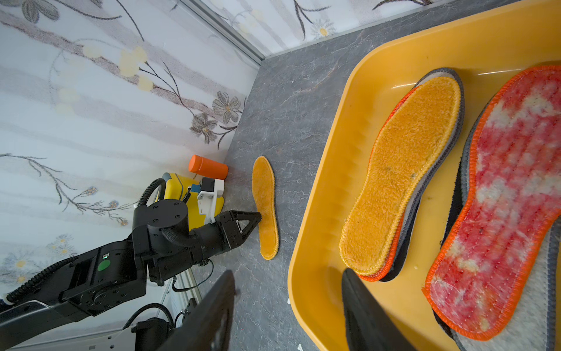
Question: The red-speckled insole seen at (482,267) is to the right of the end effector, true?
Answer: Yep

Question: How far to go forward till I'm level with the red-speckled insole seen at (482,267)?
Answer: 2.3 in ahead.

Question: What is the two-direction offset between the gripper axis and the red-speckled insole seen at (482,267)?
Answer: You'd move 6.8 in to the right and 2.4 in down.

